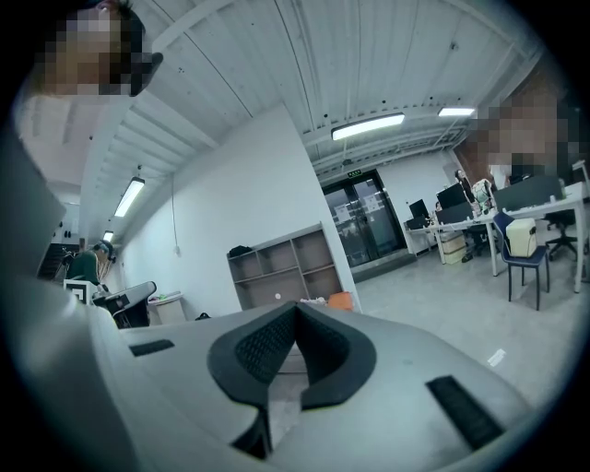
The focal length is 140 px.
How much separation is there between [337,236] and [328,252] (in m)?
0.15

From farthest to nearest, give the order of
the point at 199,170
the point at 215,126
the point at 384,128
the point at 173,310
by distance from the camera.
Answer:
the point at 384,128
the point at 199,170
the point at 215,126
the point at 173,310

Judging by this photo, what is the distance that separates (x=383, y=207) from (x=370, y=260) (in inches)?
59.02

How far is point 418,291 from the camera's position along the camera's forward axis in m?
1.66

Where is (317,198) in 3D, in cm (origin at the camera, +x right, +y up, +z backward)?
(19.1, 28.7, -115.6)

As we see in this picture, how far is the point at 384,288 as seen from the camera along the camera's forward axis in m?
2.32

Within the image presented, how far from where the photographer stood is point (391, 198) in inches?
130.46

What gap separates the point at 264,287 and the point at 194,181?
164.2cm

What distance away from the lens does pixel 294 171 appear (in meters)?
1.23

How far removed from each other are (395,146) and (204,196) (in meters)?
4.24

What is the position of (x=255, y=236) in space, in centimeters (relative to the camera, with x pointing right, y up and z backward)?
(-36.7, -3.8, -127.0)

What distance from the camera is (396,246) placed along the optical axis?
10.887 ft

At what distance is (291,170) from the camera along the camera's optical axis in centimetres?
123.2

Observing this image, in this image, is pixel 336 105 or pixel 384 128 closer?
pixel 336 105

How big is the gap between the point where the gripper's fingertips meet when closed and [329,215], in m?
1.07

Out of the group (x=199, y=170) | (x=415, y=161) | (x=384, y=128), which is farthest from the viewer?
(x=415, y=161)

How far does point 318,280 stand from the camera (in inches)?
43.49

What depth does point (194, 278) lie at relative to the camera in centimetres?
146.0

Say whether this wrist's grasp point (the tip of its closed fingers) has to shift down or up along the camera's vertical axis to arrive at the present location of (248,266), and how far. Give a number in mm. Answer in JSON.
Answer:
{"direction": "down", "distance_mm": 274}

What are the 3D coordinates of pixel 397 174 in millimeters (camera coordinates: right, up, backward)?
(2914, 1641, -3265)

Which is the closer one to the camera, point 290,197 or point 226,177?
point 290,197

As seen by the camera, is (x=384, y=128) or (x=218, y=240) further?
(x=384, y=128)

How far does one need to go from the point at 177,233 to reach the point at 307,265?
181.7cm

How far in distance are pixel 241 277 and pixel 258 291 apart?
0.22 meters

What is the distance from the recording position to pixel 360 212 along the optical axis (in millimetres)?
3620

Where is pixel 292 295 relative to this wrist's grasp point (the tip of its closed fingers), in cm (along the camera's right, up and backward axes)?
(-1.4, -49.5, -104.0)

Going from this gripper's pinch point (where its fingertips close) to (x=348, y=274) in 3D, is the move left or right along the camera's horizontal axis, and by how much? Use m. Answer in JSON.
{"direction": "right", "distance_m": 0.425}
